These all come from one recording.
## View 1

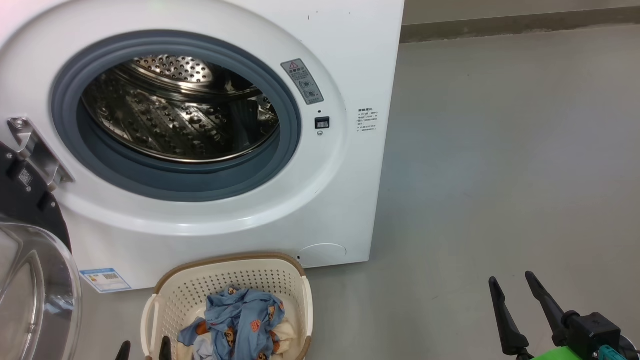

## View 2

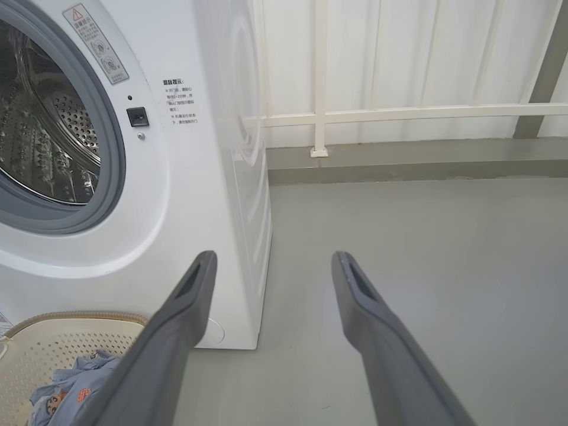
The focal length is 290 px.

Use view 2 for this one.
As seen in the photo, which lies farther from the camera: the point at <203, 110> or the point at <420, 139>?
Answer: point at <420, 139>
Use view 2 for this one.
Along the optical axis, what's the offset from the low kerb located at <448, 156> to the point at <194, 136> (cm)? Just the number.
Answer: -79.3
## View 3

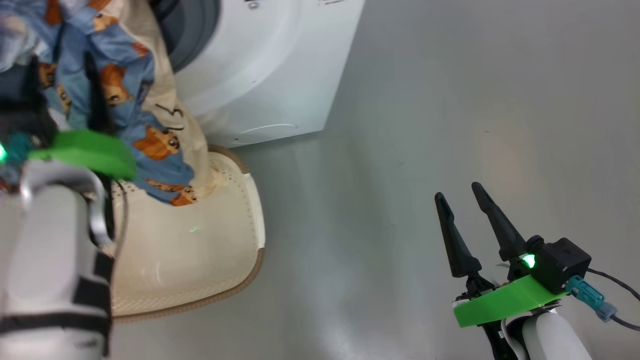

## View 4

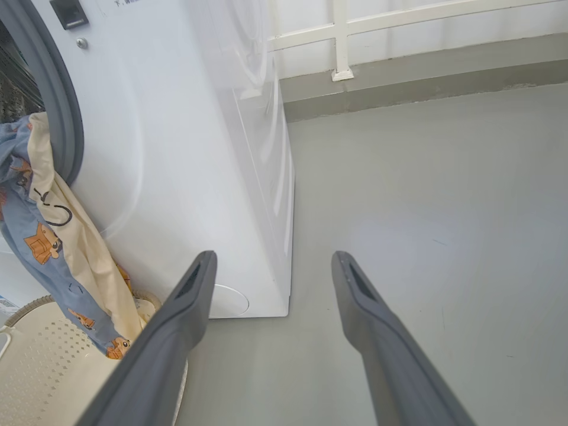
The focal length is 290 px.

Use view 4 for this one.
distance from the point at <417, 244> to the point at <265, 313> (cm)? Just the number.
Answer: 29.6
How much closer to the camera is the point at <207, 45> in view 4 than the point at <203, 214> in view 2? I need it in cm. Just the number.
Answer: 15.9
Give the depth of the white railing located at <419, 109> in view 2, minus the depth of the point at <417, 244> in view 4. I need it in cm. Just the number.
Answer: 52.2
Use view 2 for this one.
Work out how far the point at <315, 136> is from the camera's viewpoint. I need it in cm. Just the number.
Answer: 116.4
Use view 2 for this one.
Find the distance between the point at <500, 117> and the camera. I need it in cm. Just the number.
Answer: 118.6
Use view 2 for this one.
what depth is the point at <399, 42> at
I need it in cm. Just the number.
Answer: 99.9
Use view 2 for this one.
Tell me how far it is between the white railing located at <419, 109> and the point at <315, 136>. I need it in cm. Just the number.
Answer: 37.4
